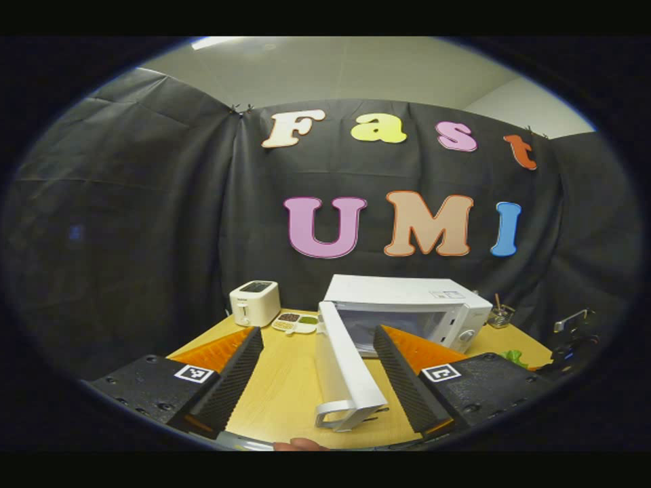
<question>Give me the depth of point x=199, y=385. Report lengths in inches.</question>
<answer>around 2.2 inches</answer>
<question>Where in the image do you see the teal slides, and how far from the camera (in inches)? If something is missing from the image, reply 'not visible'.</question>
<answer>not visible</answer>
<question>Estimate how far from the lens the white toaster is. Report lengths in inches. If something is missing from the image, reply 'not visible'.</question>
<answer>around 24.8 inches</answer>
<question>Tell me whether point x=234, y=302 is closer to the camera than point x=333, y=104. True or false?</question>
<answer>true</answer>
